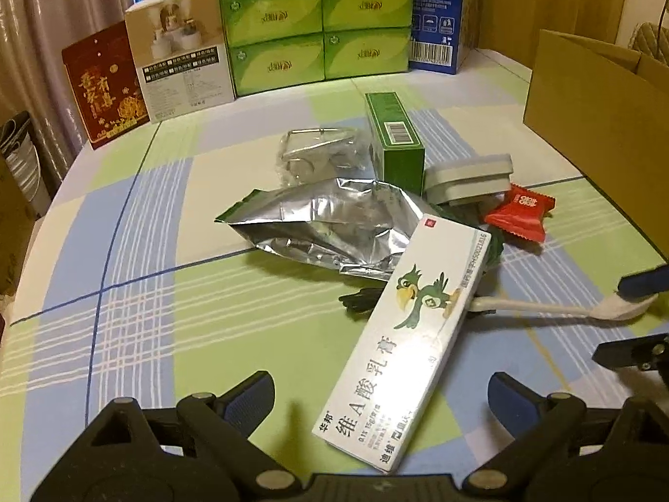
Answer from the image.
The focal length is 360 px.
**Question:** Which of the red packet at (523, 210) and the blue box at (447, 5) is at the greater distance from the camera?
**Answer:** the blue box

